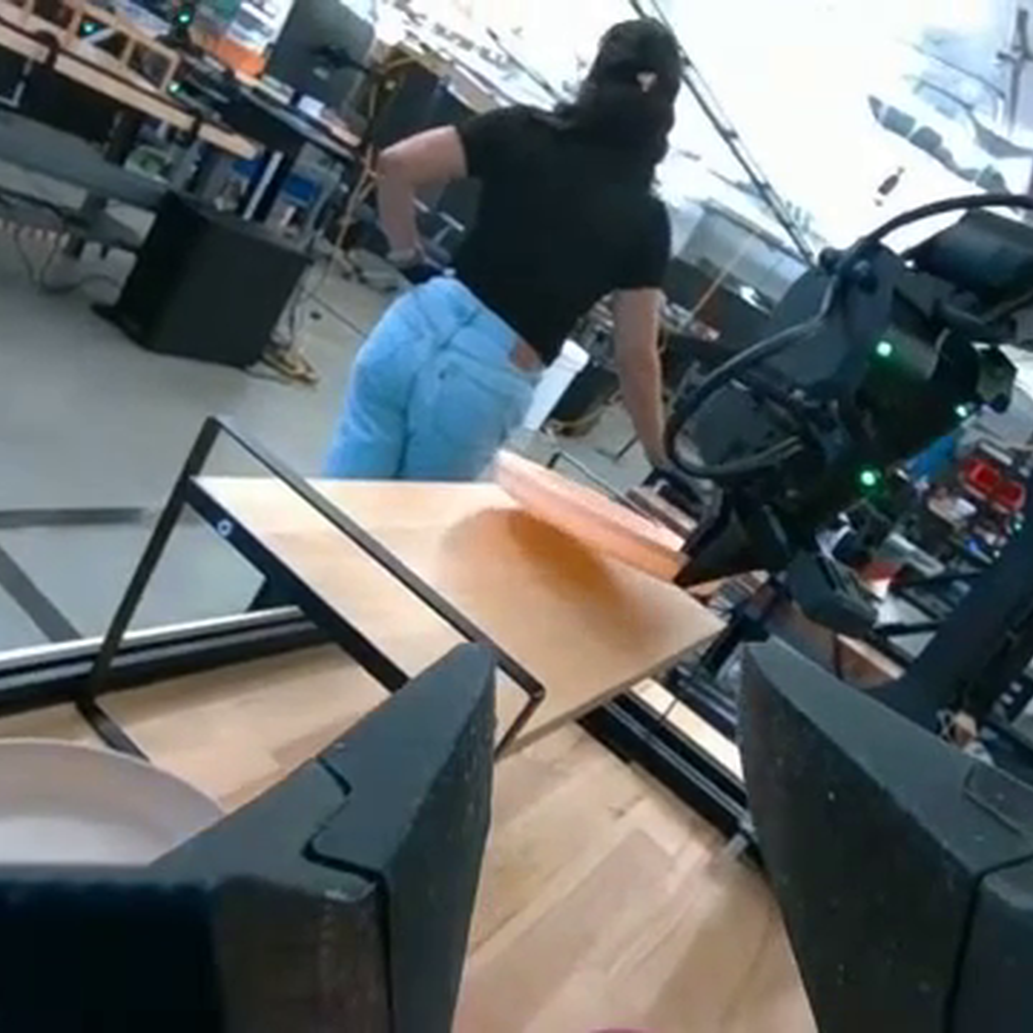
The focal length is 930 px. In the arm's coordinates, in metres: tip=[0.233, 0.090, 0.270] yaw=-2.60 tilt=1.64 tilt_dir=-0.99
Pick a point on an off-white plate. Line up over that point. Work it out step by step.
Off-white plate: pixel (7, 802)
Spot straight below the gripper: below the picture
Error right in the picture ≈ -0.124 m
Error up in the picture ≈ 0.256 m
Picture right, in the arm's axes = (cos(yaw), sin(yaw)) = (cos(-2.60), sin(-2.60)) = (-0.857, -0.516)
Picture up, in the arm's axes = (-sin(yaw), cos(yaw)) = (0.516, -0.857)
Move = error right × picture right + error up × picture up = -0.124 × (-0.857, -0.516) + 0.256 × (0.516, -0.857) = (0.238, -0.155) m
New position = tip + move = (0.233, 0.090) + (0.238, -0.155) = (0.471, -0.065) m
Length of the move = √(0.238² + (-0.155)²) = 0.284 m
Lined up already (within 0.02 m)? 0.284 ≥ 0.02, so no
